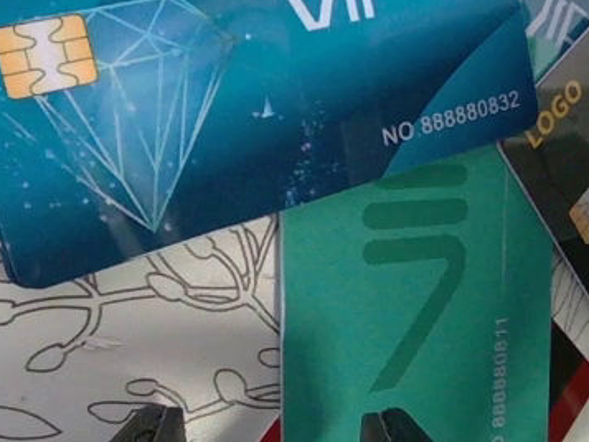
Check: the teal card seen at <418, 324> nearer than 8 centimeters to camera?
no

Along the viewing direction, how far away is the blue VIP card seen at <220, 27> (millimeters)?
94 millimeters

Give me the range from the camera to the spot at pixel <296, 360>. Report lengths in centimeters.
10.6 centimeters

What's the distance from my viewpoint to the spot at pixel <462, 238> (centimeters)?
11.9 centimeters

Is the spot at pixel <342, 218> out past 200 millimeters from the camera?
no

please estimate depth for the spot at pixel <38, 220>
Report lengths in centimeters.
8.5 centimeters

